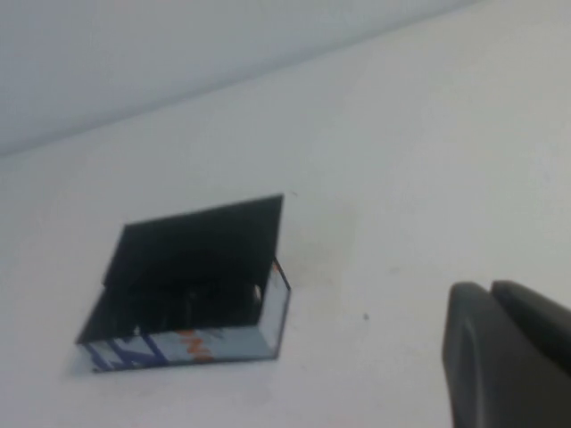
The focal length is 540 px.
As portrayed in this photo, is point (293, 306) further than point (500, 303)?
Yes

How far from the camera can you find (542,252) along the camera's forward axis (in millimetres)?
286

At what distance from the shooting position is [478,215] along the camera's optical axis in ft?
1.06

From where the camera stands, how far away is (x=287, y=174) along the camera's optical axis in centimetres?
42.5

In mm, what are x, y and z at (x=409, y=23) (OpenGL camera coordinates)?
(119, 193, -520)

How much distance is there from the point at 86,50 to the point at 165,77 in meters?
0.08

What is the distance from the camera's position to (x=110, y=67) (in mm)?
578

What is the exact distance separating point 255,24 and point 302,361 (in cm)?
36.1

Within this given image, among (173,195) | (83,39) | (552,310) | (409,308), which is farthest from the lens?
(83,39)

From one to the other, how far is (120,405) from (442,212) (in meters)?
0.23

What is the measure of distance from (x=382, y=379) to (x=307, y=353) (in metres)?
0.05

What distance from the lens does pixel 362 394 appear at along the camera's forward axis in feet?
0.88

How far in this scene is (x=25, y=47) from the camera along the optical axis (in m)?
0.57

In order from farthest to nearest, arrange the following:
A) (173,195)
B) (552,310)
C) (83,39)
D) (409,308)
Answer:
(83,39) → (173,195) → (409,308) → (552,310)

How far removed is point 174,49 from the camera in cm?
55.8

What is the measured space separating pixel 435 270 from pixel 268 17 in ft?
1.09

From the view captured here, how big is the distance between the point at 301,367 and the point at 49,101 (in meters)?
0.47

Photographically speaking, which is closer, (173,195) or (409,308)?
(409,308)

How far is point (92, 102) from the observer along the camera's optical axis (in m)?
0.61

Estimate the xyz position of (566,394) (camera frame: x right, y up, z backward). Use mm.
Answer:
(36, -21, -69)

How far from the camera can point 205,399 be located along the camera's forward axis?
304mm

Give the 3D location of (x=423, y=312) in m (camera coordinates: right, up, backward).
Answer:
(0.074, -0.046, -0.289)

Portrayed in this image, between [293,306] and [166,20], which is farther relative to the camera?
[166,20]
